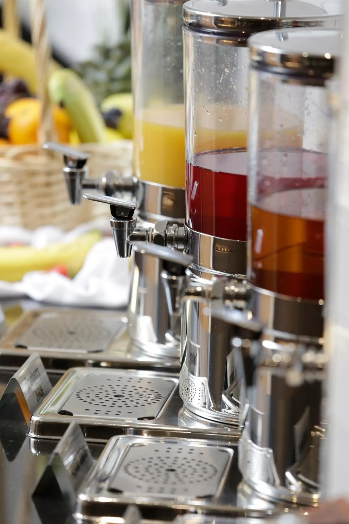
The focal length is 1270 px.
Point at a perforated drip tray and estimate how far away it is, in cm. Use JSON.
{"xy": [119, 407], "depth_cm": 145.3}
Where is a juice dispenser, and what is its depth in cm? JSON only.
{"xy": [286, 263], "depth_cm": 118.6}
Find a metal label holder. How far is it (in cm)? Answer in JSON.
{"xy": [65, 467], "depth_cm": 127.4}
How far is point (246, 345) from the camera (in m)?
1.147
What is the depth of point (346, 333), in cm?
106.1
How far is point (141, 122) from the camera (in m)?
1.623
